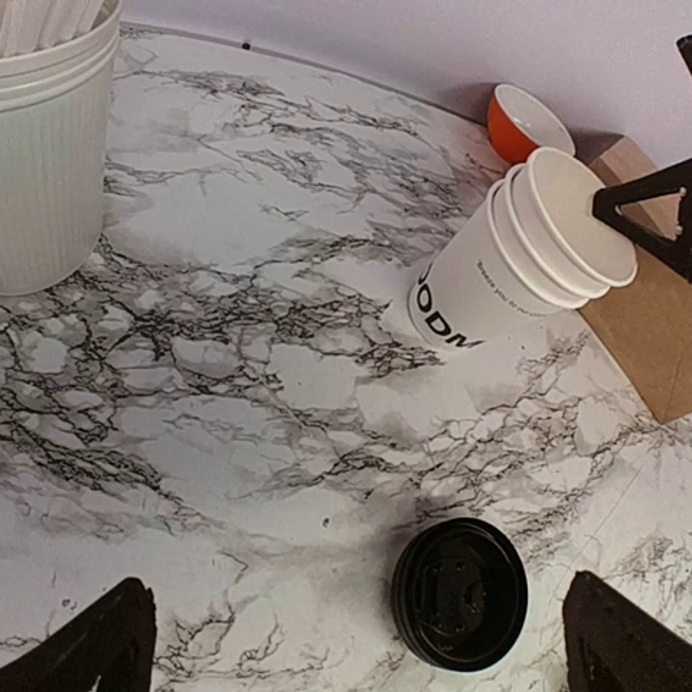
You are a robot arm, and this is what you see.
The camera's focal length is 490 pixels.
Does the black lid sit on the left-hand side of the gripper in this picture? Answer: no
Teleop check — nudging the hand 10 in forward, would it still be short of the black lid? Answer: no
